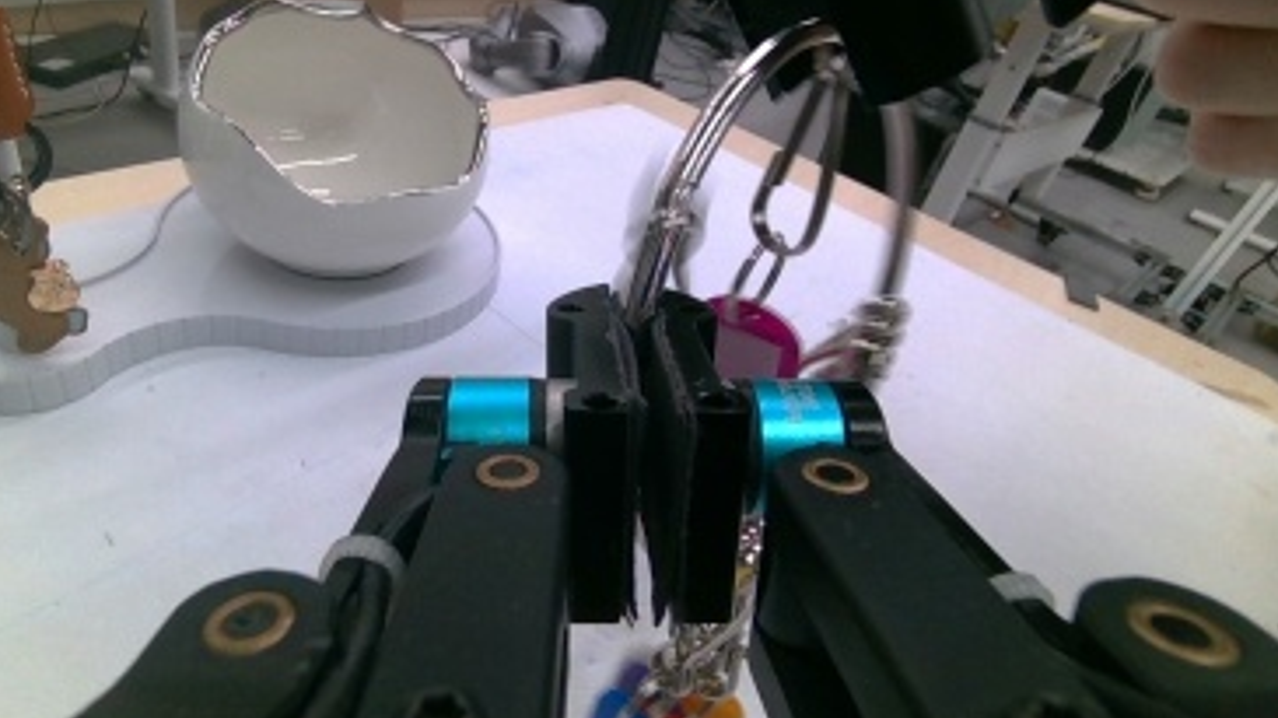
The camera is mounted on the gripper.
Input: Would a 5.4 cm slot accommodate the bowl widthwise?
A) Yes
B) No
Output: B)
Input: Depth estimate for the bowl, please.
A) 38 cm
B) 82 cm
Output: A)
